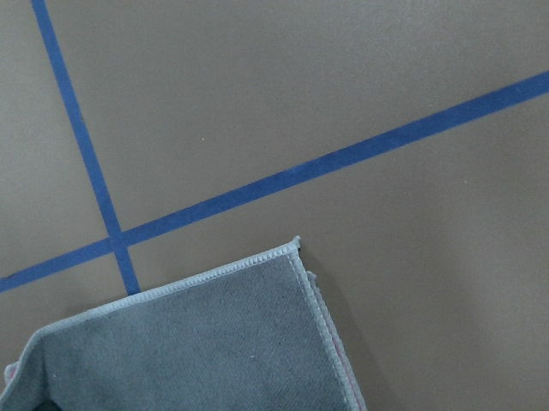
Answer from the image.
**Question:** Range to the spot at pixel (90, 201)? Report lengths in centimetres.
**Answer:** Around 26.0 centimetres.

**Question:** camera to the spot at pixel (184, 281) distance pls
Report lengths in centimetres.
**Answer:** About 24.2 centimetres.

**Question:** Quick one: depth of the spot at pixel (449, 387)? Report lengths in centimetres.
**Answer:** Around 21.0 centimetres.

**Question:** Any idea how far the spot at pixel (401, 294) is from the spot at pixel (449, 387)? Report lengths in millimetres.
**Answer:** Estimated: 55 millimetres.

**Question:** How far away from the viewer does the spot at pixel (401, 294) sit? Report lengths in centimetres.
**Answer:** Its depth is about 21.4 centimetres.

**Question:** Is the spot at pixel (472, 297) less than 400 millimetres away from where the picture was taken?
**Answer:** yes

